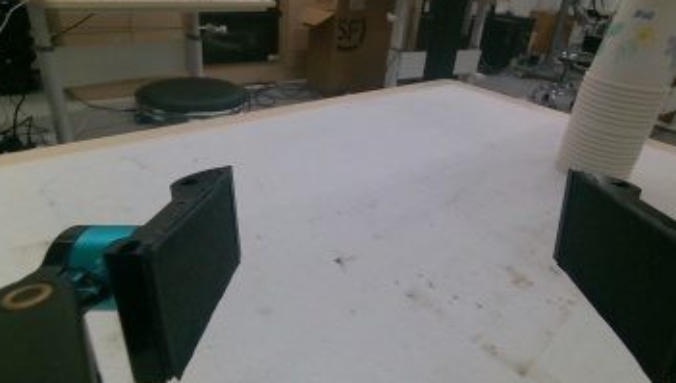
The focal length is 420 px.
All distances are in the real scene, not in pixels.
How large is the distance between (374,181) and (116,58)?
171.0 centimetres

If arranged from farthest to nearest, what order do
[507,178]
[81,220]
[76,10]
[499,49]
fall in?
[499,49]
[76,10]
[507,178]
[81,220]

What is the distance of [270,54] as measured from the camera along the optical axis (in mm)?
2886

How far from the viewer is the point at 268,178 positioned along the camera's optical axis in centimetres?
36.0

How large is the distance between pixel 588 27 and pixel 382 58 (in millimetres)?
2129

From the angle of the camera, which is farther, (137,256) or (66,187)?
(66,187)

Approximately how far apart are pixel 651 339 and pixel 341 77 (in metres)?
2.753

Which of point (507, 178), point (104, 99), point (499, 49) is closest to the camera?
point (507, 178)

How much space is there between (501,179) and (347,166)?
150 millimetres

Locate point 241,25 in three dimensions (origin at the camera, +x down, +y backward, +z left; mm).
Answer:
(-1046, -2654, 605)

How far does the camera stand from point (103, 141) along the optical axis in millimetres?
399

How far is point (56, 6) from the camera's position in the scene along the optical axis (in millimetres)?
1116

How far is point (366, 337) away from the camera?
0.214 m

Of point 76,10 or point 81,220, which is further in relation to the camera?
point 76,10

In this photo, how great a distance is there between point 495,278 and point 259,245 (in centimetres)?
15.5

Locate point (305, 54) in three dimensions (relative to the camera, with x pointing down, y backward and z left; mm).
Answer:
(-967, -2958, 229)

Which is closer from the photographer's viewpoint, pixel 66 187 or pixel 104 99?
pixel 66 187

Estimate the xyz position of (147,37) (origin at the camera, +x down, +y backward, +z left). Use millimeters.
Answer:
(-728, -2006, 898)

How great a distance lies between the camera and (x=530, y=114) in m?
0.622

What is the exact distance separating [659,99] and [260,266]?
375 mm

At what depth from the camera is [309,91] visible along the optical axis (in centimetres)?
285.3

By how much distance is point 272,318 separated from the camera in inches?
8.71

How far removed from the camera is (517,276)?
10.55 inches
